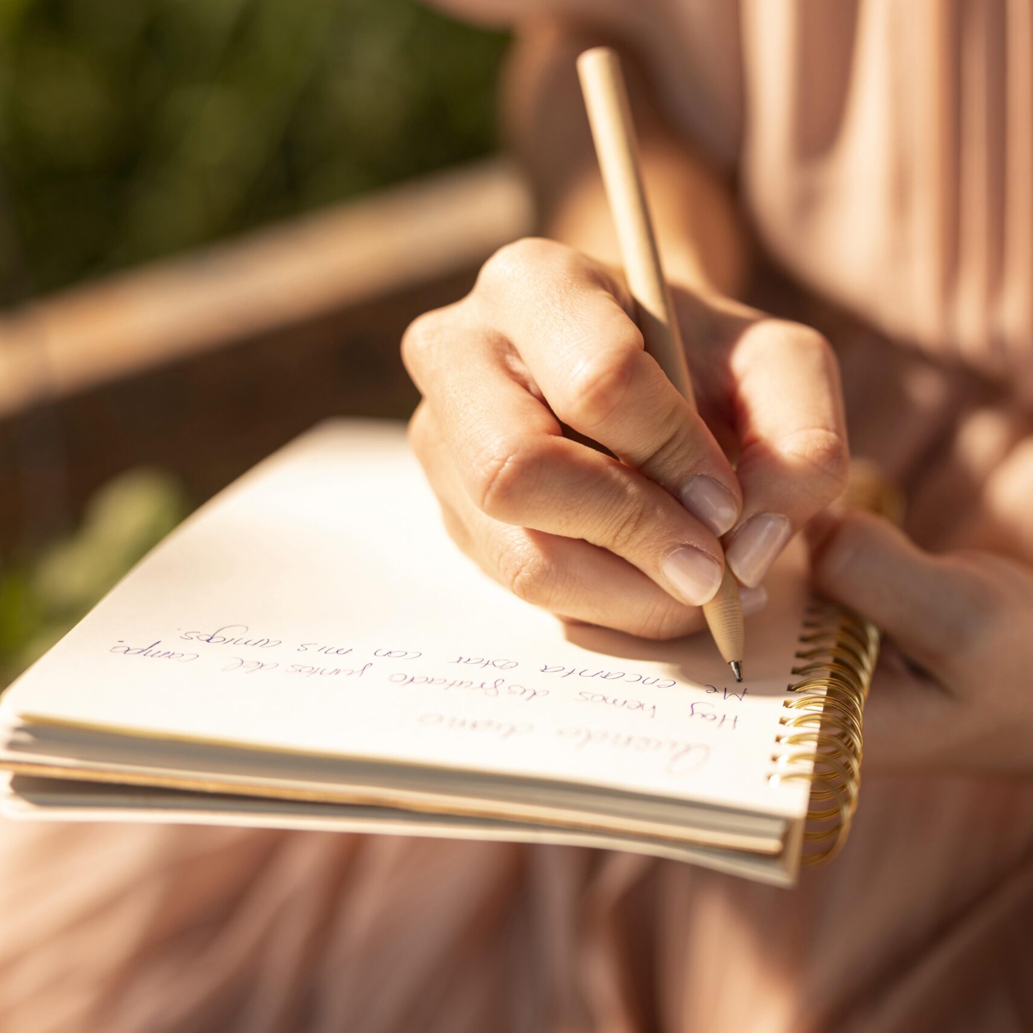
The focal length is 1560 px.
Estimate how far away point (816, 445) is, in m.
0.301
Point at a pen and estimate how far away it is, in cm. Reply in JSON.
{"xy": [648, 279], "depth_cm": 31.3}
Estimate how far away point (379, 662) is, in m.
0.299
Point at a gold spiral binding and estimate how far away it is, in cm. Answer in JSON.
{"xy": [832, 696], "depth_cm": 29.9}
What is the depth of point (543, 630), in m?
0.315
